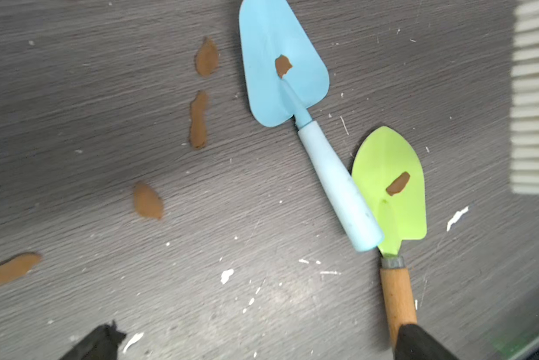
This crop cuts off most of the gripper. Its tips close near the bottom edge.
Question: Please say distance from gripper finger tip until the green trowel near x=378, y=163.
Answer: The gap between the jaw tips and the green trowel near x=378, y=163 is about 20.2 cm.

